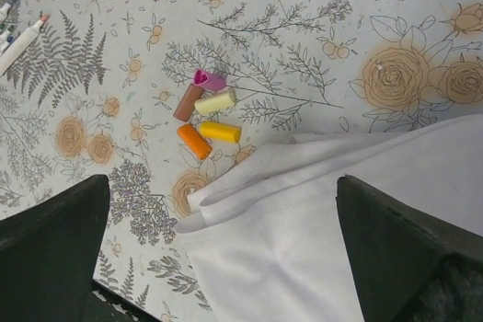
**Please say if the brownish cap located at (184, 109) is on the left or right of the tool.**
Left.

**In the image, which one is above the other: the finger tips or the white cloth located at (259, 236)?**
The finger tips.

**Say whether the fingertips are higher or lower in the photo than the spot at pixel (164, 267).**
Higher.

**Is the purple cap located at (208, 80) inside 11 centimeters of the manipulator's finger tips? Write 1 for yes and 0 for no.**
0

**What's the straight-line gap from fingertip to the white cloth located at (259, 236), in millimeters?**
137 millimeters.

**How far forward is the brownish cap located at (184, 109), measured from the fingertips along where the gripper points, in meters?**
0.137 meters.

